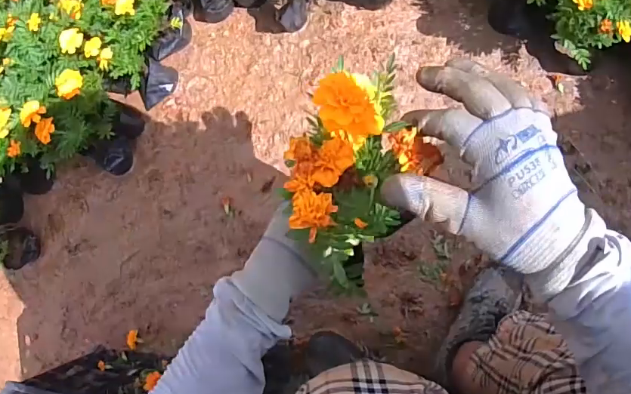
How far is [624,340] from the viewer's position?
8.62 inches

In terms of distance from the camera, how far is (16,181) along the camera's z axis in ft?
2.48

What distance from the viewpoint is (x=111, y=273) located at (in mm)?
791

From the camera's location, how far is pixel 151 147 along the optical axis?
811 millimetres

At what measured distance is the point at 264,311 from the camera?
353 millimetres

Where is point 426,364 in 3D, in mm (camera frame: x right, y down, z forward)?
(181, 274, 715)

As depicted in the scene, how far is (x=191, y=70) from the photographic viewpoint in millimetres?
805

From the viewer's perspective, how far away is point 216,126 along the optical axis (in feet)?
2.59

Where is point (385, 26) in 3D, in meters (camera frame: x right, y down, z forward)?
(0.117, -0.296, 0.762)

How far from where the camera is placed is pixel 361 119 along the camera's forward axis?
9.78 inches

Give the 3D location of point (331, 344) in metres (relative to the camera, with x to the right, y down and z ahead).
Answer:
(0.023, 0.224, 0.683)

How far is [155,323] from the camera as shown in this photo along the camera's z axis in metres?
0.77

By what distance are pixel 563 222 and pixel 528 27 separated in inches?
24.04

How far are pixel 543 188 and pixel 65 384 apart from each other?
67.4 centimetres
